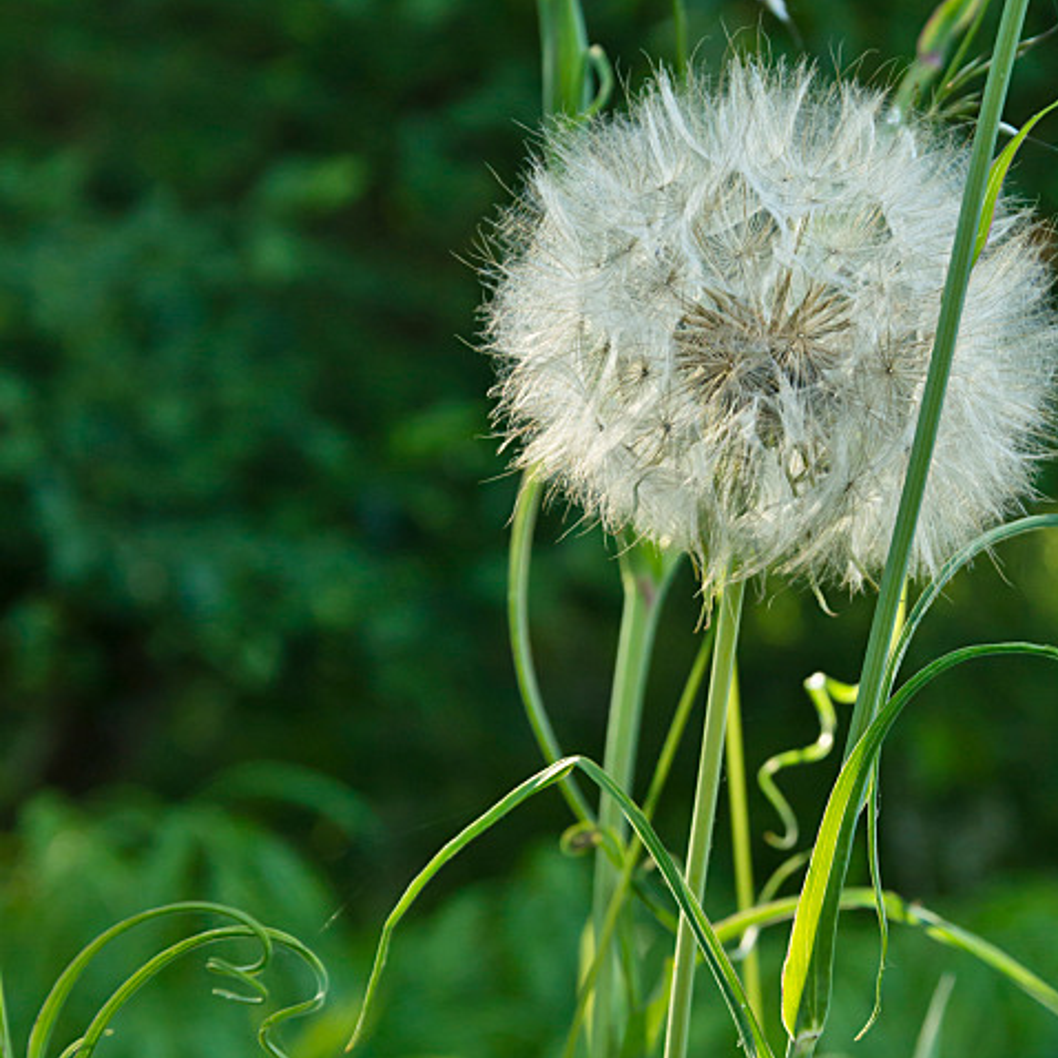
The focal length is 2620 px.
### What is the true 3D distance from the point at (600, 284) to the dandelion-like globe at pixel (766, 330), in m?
0.027 m.

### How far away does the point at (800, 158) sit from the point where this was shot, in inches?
15.2 in.

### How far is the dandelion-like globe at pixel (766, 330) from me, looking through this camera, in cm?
37.4 cm.

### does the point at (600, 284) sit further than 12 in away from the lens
Yes.

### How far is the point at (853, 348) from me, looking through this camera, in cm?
37.1 cm.

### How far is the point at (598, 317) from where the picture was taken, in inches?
15.0 in.

